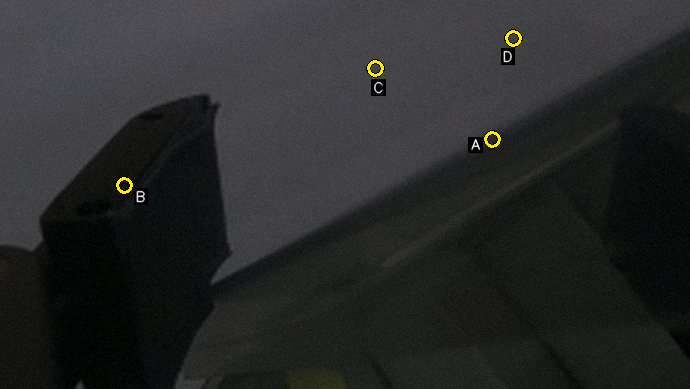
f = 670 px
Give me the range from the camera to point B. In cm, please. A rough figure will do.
8

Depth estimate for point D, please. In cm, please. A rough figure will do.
26

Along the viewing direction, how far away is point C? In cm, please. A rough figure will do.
23

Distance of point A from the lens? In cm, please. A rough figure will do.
22

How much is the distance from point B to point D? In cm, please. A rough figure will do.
21

